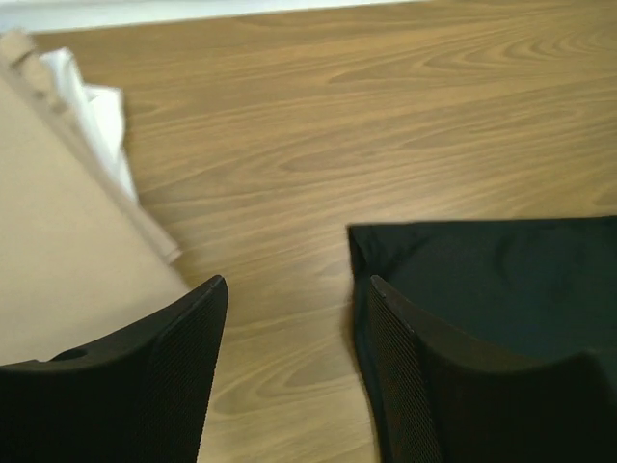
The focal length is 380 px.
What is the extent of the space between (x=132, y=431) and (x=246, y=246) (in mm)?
232

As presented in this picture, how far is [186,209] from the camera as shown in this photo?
29.5cm

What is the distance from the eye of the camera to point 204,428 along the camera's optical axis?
27.9 centimetres

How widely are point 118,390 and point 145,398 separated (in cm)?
1.2

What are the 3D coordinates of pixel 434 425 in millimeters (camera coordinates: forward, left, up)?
(69, -23, -35)

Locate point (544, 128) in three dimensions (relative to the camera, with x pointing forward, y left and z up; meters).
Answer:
(0.378, -0.236, 0.109)

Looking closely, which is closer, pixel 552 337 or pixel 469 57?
pixel 552 337

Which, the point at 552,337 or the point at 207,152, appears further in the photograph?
the point at 552,337

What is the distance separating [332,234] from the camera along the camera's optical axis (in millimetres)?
317

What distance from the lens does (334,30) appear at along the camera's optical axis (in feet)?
1.120

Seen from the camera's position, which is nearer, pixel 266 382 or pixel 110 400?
pixel 110 400

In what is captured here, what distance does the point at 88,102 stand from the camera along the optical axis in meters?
0.262

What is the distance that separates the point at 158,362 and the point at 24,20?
1.099 feet

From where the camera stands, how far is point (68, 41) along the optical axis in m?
0.291

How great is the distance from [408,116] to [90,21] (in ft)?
0.908

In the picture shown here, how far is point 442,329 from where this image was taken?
9.0cm

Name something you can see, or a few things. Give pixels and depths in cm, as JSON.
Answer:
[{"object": "tan t-shirt", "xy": [53, 251], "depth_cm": 19.2}]

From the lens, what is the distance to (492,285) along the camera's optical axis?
1.102ft
